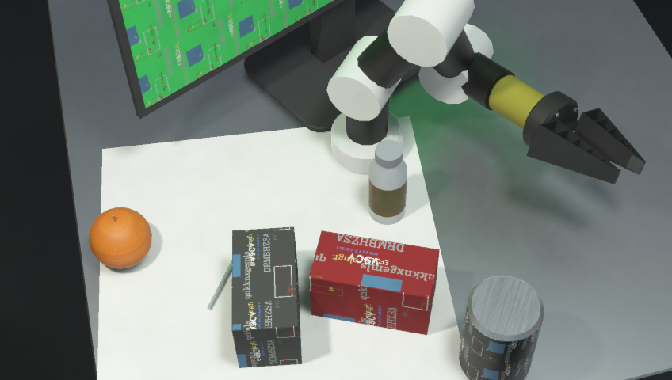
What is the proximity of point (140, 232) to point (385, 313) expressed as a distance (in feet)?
0.924

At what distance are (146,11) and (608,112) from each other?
1.939ft

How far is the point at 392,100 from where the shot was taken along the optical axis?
1301mm

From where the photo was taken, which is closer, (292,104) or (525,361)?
(525,361)

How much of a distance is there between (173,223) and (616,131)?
1.676 feet

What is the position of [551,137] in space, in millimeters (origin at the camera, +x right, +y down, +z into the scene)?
(225, -55, 1067)

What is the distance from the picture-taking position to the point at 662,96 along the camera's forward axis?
4.250 feet

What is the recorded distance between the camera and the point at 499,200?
1198 millimetres

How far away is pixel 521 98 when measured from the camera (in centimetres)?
112.7

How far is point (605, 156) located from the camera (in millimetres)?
1112

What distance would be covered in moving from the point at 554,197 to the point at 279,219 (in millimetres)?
324

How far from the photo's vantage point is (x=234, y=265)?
105.4 centimetres

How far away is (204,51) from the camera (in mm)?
1144

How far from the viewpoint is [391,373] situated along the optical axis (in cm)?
106.0

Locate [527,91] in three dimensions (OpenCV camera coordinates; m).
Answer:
(0.212, -0.109, 1.131)

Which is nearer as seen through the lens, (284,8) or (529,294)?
(529,294)

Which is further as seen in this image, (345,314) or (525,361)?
(345,314)

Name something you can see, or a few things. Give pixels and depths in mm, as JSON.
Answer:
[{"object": "bottle", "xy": [387, 184], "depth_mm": 1118}, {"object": "can", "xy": [500, 329], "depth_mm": 964}]
